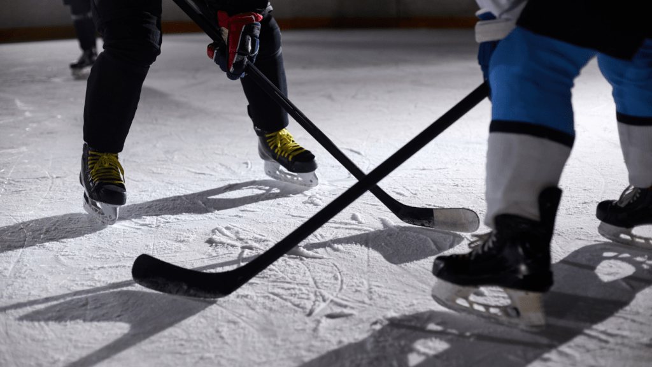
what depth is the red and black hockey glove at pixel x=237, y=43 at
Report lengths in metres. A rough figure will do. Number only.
2.52
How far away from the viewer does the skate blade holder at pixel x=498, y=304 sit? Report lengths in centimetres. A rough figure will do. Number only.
187
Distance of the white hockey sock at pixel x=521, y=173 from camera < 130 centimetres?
nope
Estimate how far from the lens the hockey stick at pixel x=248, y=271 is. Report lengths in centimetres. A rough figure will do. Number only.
193
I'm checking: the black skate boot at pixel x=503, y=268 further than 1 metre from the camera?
yep
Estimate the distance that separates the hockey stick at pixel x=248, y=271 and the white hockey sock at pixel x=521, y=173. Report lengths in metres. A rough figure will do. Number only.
0.71
